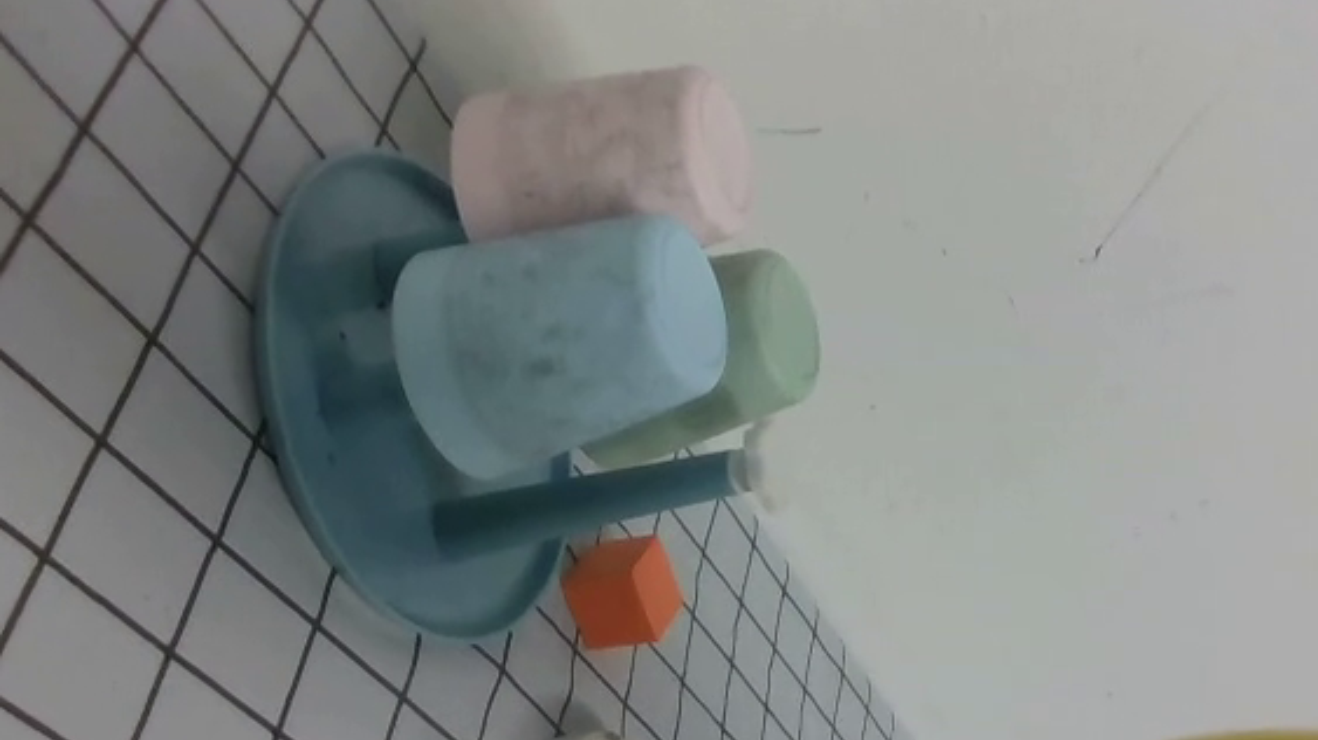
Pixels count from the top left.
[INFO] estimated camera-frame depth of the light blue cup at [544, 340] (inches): 15.7
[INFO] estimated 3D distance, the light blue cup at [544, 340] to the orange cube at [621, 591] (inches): 7.4
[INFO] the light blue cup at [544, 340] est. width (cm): 6.1
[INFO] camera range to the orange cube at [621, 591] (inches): 22.4
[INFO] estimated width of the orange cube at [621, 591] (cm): 4.6
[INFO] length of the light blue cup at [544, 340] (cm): 9.6
